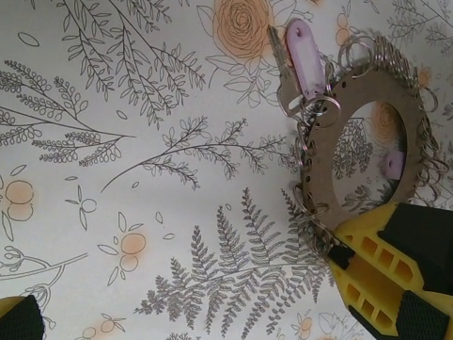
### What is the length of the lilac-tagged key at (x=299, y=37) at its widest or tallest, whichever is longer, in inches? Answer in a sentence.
The true length of the lilac-tagged key at (x=299, y=37), not its pixel size, is 1.8 in.

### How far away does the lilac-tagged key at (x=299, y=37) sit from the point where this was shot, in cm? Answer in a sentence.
The depth of the lilac-tagged key at (x=299, y=37) is 21.0 cm.

